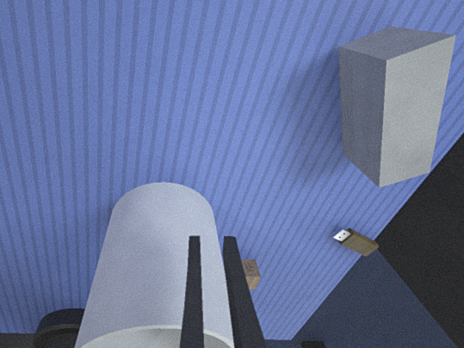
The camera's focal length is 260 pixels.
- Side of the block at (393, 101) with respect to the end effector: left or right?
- Right
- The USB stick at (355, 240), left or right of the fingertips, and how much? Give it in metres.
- Right: 0.145 metres
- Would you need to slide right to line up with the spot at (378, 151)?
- Yes
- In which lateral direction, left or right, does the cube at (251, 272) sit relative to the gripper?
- Right
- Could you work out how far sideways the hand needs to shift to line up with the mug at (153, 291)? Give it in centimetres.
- Left: 2.8 centimetres
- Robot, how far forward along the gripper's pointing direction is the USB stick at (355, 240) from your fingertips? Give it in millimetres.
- Approximately 98 millimetres
